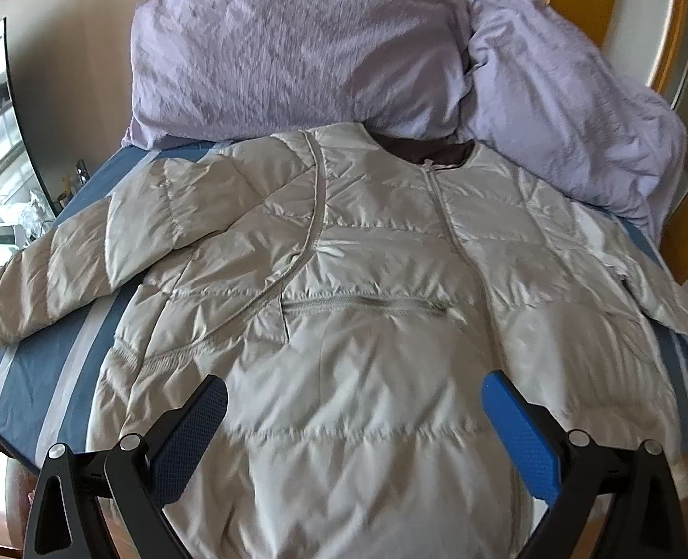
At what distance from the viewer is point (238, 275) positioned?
23.7cm

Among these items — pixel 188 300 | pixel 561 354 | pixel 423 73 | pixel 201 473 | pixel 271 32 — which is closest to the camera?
pixel 201 473

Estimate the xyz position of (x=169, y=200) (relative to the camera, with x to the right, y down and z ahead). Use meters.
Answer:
(-0.184, -0.084, 0.278)

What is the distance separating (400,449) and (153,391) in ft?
0.52

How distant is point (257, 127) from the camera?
1.399 feet

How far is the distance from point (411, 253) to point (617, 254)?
0.31m

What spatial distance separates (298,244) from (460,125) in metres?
0.38

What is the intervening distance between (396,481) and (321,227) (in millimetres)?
222

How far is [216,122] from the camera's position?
0.41 meters

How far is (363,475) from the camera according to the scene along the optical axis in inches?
5.25

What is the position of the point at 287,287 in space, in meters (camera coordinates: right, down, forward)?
(-0.043, 0.006, 0.228)

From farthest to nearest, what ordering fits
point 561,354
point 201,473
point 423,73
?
point 423,73, point 561,354, point 201,473

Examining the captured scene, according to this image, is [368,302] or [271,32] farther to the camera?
[271,32]

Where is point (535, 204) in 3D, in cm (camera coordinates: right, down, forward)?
(28.1, -11.3, 38.0)

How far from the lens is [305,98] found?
0.40 m

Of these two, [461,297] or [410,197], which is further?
[410,197]

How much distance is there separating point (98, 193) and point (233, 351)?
0.39m

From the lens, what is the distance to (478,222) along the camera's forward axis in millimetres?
326

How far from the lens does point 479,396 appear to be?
0.17 meters

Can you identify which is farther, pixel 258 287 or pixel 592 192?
pixel 592 192

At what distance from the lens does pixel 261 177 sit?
335 mm

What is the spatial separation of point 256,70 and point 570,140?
514 millimetres

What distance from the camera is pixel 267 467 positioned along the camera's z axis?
0.468ft
